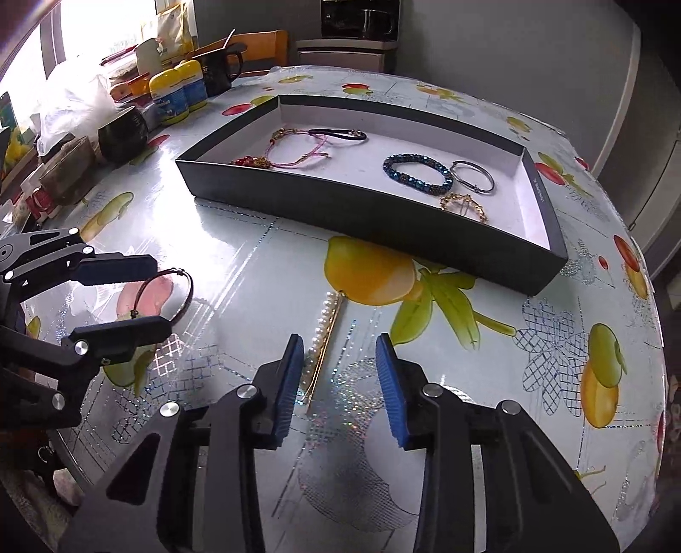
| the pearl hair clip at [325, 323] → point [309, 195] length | 77 mm |
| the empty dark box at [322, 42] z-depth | not visible |
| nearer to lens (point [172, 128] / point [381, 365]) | point [381, 365] |
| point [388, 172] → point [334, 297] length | 125 mm |
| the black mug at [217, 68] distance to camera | 389 mm |
